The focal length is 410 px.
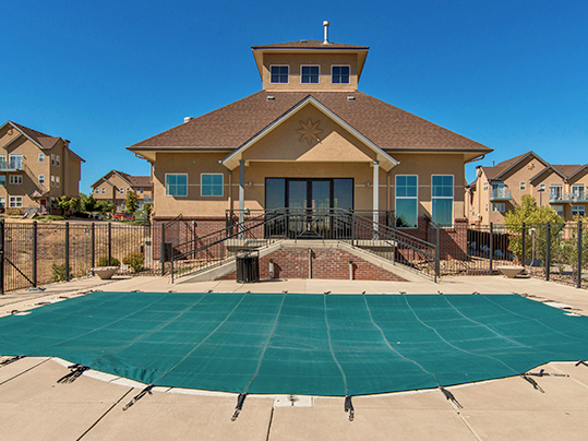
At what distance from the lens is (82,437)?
3562 millimetres

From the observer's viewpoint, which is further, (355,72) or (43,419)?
(355,72)

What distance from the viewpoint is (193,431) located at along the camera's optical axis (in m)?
3.65

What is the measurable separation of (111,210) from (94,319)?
220ft

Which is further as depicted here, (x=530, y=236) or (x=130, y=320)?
(x=530, y=236)

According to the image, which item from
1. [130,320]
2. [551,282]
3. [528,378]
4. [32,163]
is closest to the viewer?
[528,378]

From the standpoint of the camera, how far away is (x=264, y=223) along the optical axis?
52.8 ft

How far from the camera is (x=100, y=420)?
386cm

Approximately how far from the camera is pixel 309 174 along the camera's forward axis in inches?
699

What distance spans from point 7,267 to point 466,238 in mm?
19435

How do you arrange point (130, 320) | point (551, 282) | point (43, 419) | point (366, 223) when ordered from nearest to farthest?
point (43, 419), point (130, 320), point (551, 282), point (366, 223)

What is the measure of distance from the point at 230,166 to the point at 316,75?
749cm

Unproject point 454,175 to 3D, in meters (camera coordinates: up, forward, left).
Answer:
(1.95, 17.74, -6.94)

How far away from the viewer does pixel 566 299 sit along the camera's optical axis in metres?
10.0

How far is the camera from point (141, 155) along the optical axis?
60.1 feet

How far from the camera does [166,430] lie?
12.0 feet

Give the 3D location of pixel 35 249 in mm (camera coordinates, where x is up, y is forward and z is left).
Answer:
(-851, 12259, 7528)

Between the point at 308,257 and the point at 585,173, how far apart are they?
180 ft

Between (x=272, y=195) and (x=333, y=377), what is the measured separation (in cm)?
1360

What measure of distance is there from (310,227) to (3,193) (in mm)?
57990

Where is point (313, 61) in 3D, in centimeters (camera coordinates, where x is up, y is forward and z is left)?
(799, 2114, -102)

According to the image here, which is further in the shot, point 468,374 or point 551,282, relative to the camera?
point 551,282

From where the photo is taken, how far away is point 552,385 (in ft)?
15.2
